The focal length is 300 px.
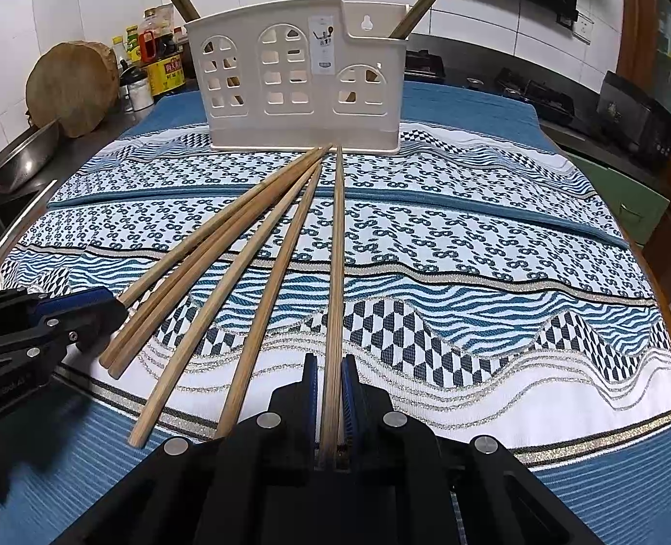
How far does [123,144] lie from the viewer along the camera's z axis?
336 mm

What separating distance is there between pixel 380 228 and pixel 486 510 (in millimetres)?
164

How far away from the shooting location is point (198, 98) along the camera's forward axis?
1.368 ft

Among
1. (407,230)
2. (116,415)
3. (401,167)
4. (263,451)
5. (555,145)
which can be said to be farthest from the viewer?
(555,145)

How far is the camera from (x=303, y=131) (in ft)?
0.803

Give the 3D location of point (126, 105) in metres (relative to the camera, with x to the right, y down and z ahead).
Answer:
(-0.573, -0.480, 0.585)

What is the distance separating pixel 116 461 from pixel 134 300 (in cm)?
9.5

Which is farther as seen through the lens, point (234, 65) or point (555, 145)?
point (555, 145)

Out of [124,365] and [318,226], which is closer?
[124,365]

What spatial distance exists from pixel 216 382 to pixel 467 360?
0.387 ft

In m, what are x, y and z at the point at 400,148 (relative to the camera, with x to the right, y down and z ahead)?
(0.063, -0.119, 0.265)

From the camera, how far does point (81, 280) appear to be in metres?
0.163

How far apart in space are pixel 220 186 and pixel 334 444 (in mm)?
202

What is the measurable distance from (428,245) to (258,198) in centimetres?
11.6

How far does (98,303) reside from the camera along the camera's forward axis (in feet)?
0.402

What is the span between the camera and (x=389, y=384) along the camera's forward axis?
122mm

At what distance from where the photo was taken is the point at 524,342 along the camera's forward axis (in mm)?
132

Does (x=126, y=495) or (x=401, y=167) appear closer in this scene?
(x=126, y=495)

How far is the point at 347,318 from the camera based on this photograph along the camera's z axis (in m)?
0.145

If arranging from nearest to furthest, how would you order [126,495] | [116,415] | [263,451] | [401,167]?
[126,495] → [263,451] → [116,415] → [401,167]

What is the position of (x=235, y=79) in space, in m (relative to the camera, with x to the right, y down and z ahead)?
(-0.085, -0.171, 0.213)

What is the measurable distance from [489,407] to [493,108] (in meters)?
0.429

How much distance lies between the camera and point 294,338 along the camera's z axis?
13.7 cm
